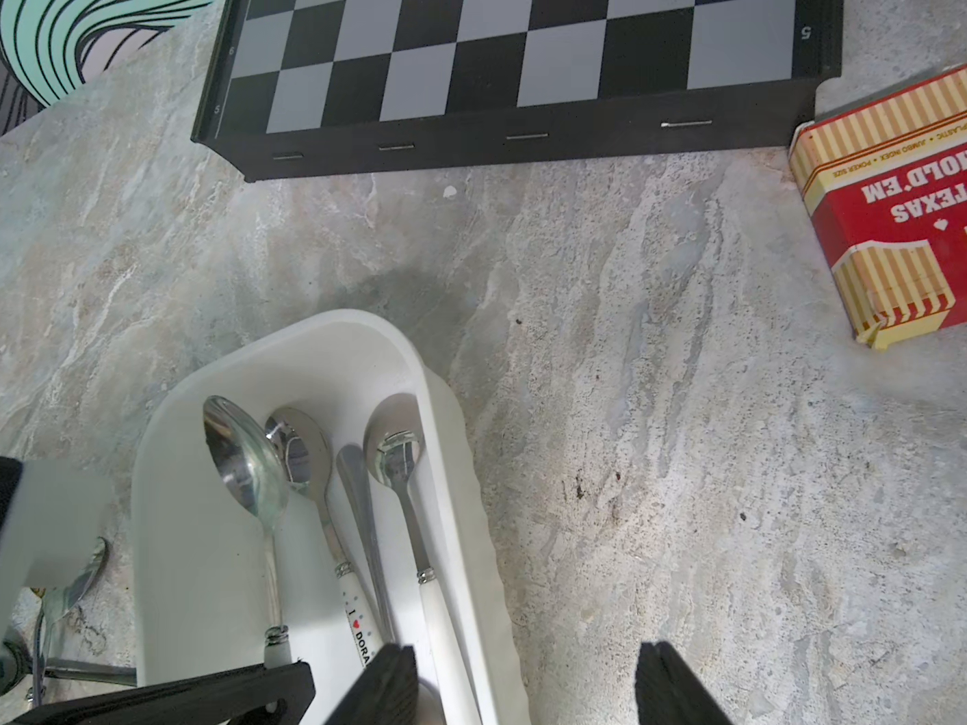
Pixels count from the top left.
Would you say the storage box located at column 940, row 243 is left or right of the gripper?
A: left
B: right
B
To get the storage box located at column 940, row 243 straight ahead of the gripper, up or down in its camera view?
A: up
B: down
A
How much approach distance remains between the fingertips and the storage box located at column 940, row 243?
A: 2.6 inches
B: 9.3 inches
C: 5.0 inches
C
